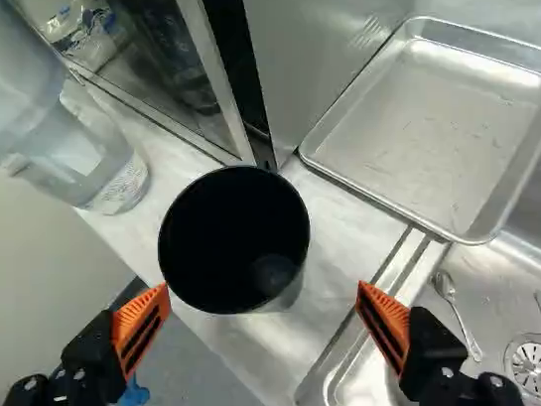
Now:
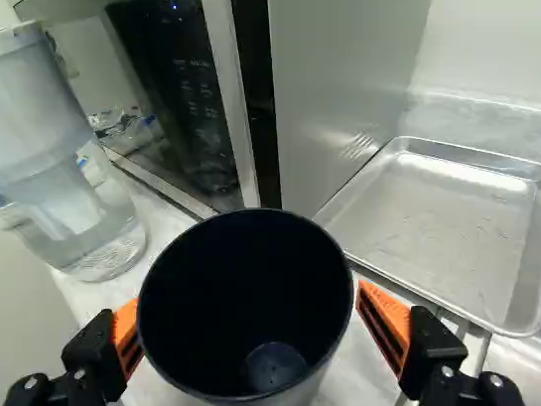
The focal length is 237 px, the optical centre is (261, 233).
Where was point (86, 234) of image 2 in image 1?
[94, 174]
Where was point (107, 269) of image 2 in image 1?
[122, 202]
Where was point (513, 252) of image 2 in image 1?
[499, 163]
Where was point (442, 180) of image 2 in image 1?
[453, 76]
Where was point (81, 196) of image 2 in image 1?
[77, 136]
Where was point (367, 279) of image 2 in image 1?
[354, 196]
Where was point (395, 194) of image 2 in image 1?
[398, 98]
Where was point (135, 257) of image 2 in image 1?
[144, 185]
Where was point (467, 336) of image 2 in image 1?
[432, 241]
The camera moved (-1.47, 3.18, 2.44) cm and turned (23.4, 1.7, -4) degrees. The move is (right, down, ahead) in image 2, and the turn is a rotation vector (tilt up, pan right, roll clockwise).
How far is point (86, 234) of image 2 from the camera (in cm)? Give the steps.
In image 1: (94, 174)
Lens distortion: small
Corrected for the turn = (94, 174) rotated by (-23.4, -1.7, 4) degrees = (89, 260)
Shift in y = 260 − 234 = 26 px
Pixels from centre = 260 − 233 = 27 px
Depth = (focal length × move down − pixels from centre × move ahead) / shift = (237 × 3.18 − 27 × 2.44) / 26 = (753.66 − 65.88) / 26 = 687.78 / 26 = 26.5 cm
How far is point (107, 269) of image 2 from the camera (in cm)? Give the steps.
In image 1: (122, 202)
Lens distortion: small
Corrected for the turn = (122, 202) rotated by (-23.4, -1.7, 4) degrees = (108, 290)
Shift in y = 290 − 269 = 21 px
Pixels from centre = 290 − 233 = 57 px
Depth = (focal length × move down − pixels from centre × move ahead) / shift = (237 × 3.18 − 57 × 2.44) / 21 = (753.66 − 139.08) / 21 = 614.58 / 21 = 29.3 cm
